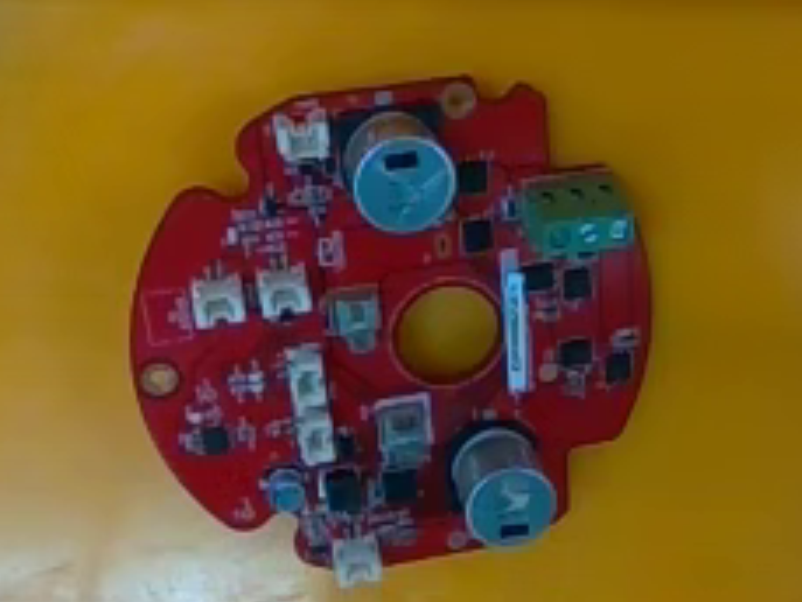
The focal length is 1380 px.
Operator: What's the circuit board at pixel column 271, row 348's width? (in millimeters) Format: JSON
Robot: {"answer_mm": 91}
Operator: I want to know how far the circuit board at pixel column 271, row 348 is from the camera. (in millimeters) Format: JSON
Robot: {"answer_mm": 237}
